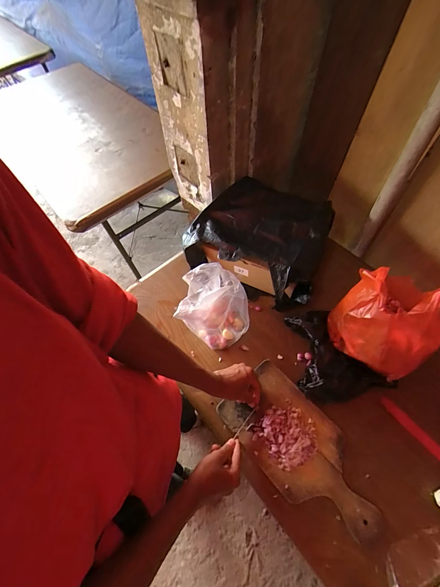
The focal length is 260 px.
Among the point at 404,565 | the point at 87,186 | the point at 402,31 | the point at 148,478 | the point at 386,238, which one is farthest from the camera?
the point at 87,186

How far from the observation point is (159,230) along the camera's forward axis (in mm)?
1781

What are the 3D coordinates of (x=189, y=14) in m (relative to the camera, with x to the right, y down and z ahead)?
(-0.053, -0.475, 0.448)

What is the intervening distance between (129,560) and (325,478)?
37.3 centimetres

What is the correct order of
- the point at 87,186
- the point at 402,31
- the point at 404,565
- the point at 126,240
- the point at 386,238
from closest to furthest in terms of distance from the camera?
the point at 404,565 → the point at 402,31 → the point at 386,238 → the point at 87,186 → the point at 126,240

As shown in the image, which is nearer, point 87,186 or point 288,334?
point 288,334

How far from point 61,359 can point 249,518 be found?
3.976 ft

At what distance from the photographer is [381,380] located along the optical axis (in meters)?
0.570

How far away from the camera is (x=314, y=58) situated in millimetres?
709

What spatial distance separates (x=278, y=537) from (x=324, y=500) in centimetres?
75.4

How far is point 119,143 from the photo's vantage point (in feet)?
3.513

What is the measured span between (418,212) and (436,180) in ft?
0.278

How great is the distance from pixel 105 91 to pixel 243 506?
6.423ft

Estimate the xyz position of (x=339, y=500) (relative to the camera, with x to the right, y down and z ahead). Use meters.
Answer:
(0.222, 0.382, 0.486)

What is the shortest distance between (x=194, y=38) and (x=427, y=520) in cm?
97.2

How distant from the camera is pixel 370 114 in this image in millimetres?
660

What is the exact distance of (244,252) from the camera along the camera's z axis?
641mm

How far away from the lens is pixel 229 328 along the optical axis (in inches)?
25.65

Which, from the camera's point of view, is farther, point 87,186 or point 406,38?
point 87,186

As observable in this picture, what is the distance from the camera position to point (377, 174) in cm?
72.8

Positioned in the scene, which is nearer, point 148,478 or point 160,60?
point 148,478

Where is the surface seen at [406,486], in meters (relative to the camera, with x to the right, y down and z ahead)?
(0.354, 0.365, 0.499)

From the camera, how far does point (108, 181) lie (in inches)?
37.45
